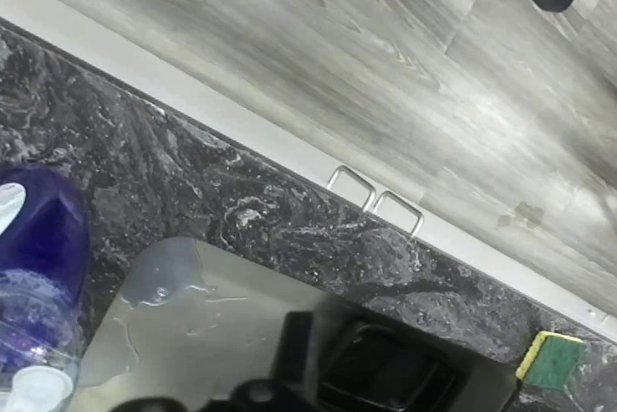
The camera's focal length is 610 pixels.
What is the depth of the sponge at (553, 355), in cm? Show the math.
Actual size ≈ 8.0 cm
Edge pixels: (537, 385), (566, 335)
Size in pixels = √((566 − 537)² + (385 − 335)²) = 58 px
Distance = focal length × actual size ÷ size in pixels = 610 × 8.0 ÷ 58 = 84.1 cm
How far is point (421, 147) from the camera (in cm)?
167.4
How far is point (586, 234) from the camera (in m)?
2.12
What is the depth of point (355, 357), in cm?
87.9
